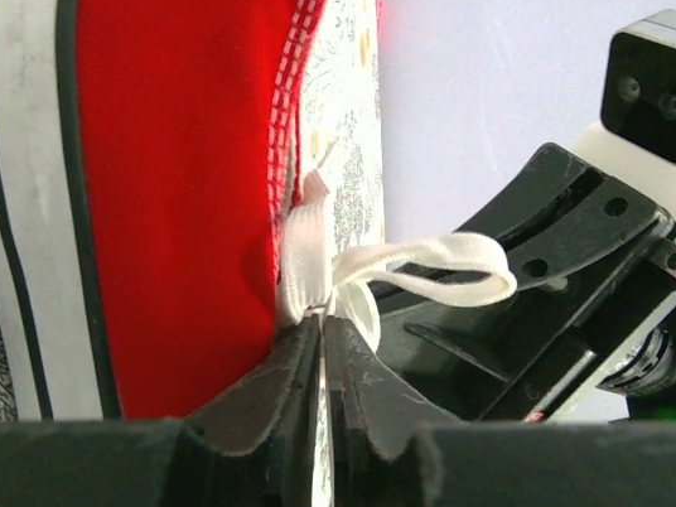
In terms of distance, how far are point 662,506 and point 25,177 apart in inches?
4.22

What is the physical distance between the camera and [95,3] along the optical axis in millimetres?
97

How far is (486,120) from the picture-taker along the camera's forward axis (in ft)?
2.265

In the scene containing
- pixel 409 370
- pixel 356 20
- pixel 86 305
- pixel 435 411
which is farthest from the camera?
pixel 356 20

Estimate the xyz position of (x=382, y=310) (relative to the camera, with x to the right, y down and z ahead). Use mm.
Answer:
(14, 19, 175)

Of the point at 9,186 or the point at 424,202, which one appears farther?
the point at 424,202

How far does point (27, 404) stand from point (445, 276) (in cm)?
12.5

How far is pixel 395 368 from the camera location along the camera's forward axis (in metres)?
0.190

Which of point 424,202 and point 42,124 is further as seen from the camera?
point 424,202

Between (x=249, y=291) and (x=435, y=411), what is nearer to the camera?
(x=435, y=411)

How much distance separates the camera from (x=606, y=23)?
63.2 centimetres

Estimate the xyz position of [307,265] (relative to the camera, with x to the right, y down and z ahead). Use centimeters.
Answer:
(-0.7, 0.3, 13.0)

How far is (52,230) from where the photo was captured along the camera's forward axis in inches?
4.03

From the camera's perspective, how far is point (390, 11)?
0.671 m

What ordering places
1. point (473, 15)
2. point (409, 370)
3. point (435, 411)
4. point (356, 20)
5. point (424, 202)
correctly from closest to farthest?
point (435, 411), point (409, 370), point (356, 20), point (473, 15), point (424, 202)

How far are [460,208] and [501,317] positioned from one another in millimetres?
548

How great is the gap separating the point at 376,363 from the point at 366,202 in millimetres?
494

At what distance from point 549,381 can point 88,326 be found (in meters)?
0.154

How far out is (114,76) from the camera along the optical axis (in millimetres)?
98

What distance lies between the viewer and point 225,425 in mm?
73

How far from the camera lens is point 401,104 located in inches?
27.65

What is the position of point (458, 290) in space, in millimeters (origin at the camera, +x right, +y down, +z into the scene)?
(38, 12, 172)

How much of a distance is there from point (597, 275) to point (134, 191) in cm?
15.6
